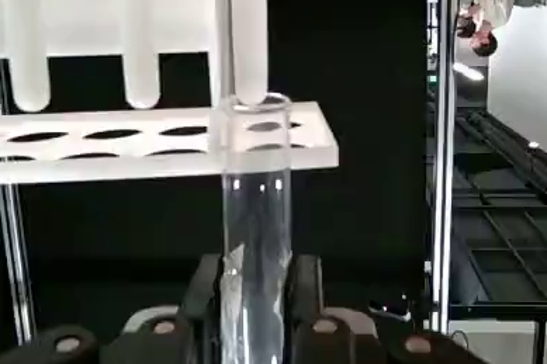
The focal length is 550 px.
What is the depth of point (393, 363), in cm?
10.1
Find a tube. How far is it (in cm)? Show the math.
Position in the image: (255, 132)
Edge pixels: (224, 264), (287, 264)
Apparent span = 287 - 224 = 63 px
True span ≈ 1.6 cm
Distance = focal length * true span / apparent span = 550 * 1.6 / 63 = 14.0 cm
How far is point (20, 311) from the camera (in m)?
1.481
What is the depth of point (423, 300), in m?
1.433
